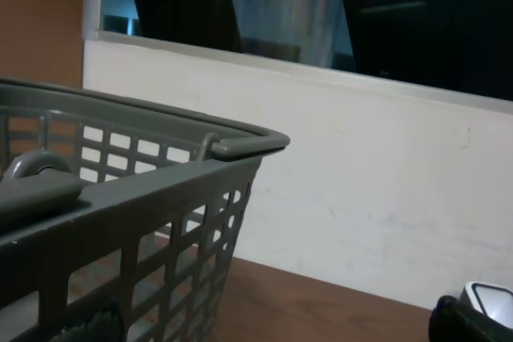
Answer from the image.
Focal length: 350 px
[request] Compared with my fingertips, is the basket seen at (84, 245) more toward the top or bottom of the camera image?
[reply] top
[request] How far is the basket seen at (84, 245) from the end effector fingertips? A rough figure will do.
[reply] approx. 5 centimeters
